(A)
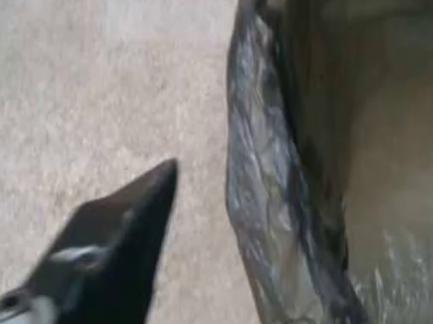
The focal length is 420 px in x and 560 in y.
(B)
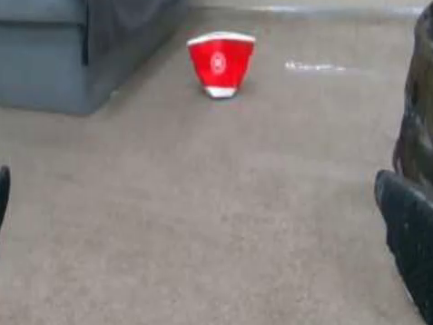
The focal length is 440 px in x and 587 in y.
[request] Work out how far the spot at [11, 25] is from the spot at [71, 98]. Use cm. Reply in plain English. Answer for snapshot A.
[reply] ~11.0 cm
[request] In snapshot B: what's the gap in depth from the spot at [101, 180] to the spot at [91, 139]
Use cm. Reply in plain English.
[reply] Just about 11.9 cm.
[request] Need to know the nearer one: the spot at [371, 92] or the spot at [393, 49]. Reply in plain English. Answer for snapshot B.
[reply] The spot at [371, 92], it seems.
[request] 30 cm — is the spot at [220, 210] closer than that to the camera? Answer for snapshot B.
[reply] Nope
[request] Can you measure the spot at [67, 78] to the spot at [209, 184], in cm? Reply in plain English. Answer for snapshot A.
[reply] Just about 17.5 cm.
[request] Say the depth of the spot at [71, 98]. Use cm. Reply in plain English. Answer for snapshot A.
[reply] 43.9 cm, roughly.
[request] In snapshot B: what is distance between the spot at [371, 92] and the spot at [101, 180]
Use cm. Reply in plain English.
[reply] I get 65.8 cm.
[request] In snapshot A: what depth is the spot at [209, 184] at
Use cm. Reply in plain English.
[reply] I'd say 38.1 cm.
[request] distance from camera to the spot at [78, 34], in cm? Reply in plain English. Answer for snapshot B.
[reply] The depth is 88.8 cm.
